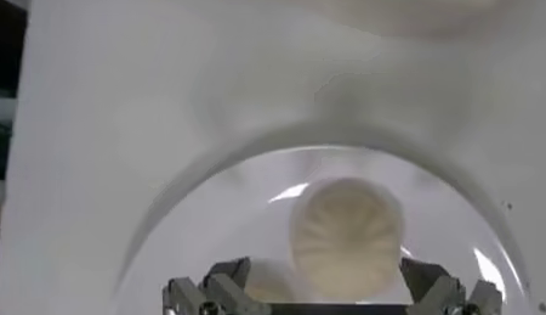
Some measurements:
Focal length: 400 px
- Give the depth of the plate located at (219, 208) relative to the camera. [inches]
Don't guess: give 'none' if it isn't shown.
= 11.7
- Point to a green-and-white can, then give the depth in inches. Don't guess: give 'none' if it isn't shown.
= none
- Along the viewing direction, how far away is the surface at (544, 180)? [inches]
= 12.1
